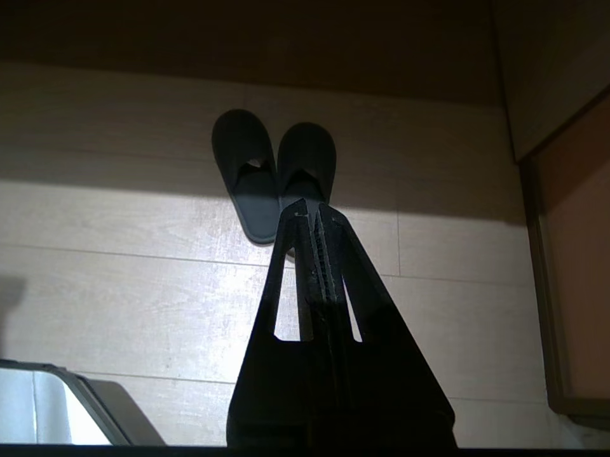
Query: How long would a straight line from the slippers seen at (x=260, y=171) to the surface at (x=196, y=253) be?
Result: roughly 18.8 centimetres
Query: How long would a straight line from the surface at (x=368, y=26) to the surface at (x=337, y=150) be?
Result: roughly 33.6 centimetres
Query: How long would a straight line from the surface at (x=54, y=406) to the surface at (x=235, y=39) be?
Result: roughly 76.9 centimetres
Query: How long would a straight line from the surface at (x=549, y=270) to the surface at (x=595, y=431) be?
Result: roughly 26.5 centimetres
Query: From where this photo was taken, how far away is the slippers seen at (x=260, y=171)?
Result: roughly 75.0 centimetres
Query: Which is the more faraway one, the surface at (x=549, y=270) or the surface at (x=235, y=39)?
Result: the surface at (x=235, y=39)
